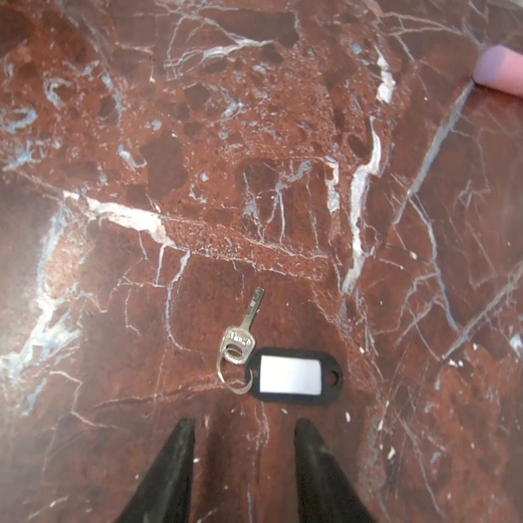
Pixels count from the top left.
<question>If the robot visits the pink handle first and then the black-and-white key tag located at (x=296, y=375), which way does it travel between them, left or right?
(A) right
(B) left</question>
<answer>(B) left</answer>
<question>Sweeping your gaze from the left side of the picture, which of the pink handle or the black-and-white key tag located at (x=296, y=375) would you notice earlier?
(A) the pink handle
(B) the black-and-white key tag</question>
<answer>(B) the black-and-white key tag</answer>
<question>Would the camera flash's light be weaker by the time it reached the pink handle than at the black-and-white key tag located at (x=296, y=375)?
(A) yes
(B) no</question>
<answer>(A) yes</answer>
